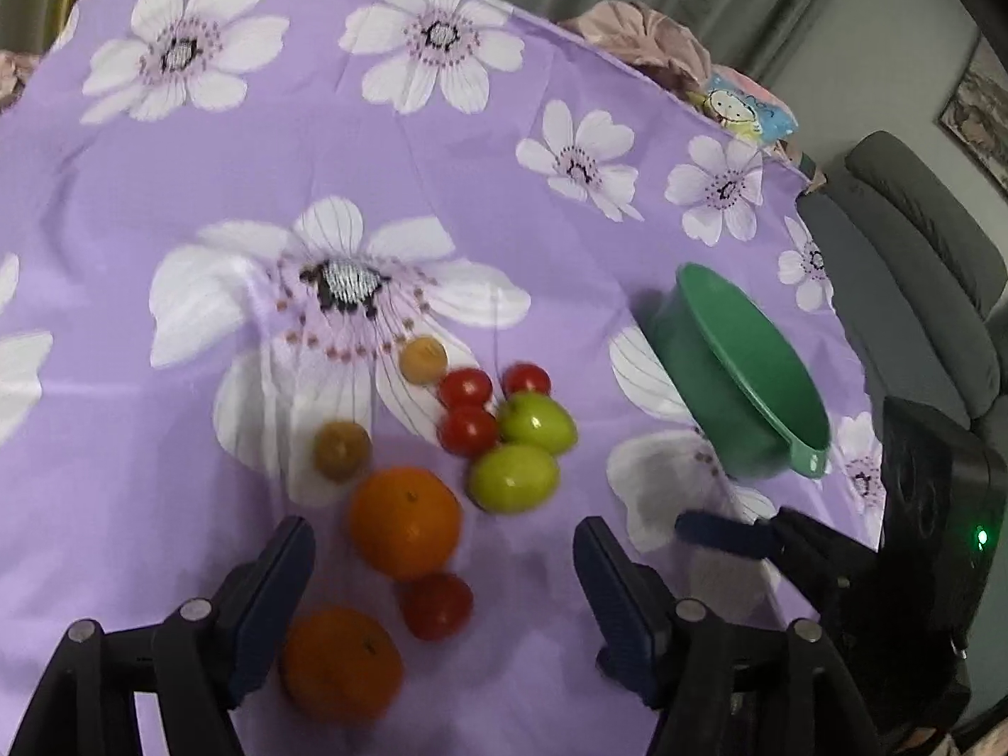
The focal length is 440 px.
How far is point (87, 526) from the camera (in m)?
0.132
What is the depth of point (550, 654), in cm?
17.8
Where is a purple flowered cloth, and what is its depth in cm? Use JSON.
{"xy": [264, 169], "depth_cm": 31.0}
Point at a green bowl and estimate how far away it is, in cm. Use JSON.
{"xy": [737, 374], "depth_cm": 23.8}
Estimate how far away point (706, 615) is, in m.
0.070
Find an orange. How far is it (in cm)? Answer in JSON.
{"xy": [406, 518], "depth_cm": 15.7}
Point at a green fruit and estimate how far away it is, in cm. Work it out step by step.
Position in the image: (516, 476)
Opposite edges: (514, 444), (514, 513)
Span in the image = 513 − 444 = 69 px
True span ≈ 3.3 cm
Depth = focal length × true span ÷ span in the image = 440 × 3.3 ÷ 69 = 21.0 cm
